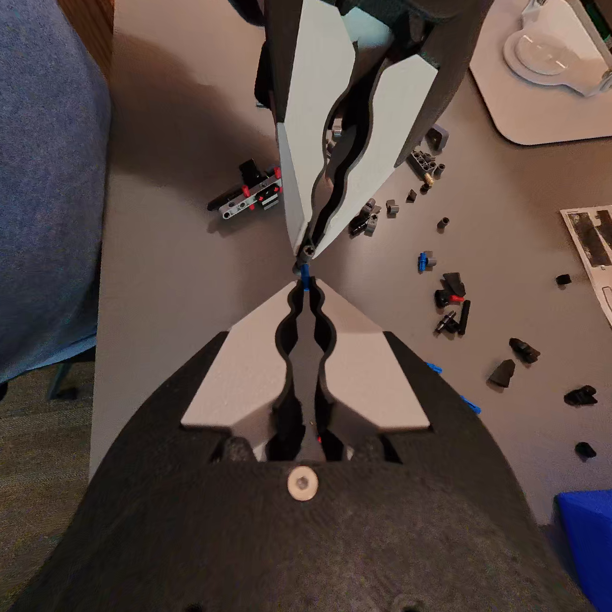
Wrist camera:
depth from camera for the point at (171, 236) 224 millimeters
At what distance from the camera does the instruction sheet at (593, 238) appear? 245 millimeters
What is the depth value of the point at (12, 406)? 1080 millimeters
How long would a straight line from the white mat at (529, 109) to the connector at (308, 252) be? 330 millimeters
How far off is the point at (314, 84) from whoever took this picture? 108 millimeters
